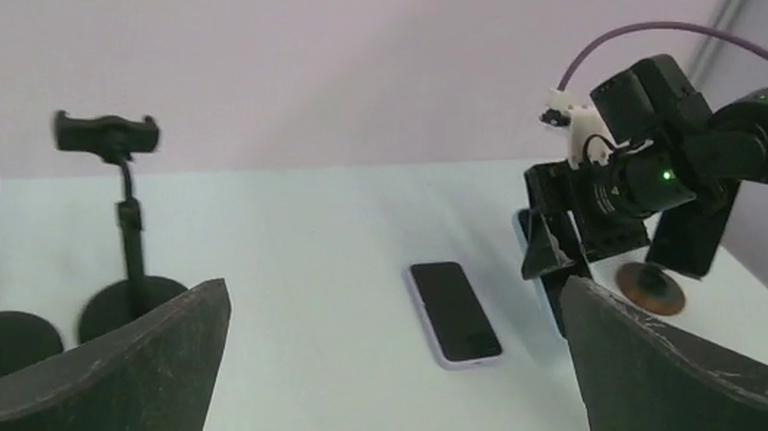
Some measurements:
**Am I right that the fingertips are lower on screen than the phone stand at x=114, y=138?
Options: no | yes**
yes

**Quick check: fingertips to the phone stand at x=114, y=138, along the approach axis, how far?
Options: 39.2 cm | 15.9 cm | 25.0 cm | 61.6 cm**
25.0 cm

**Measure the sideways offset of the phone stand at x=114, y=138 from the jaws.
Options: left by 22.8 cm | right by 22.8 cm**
left by 22.8 cm

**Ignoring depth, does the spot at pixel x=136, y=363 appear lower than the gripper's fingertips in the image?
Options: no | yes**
yes

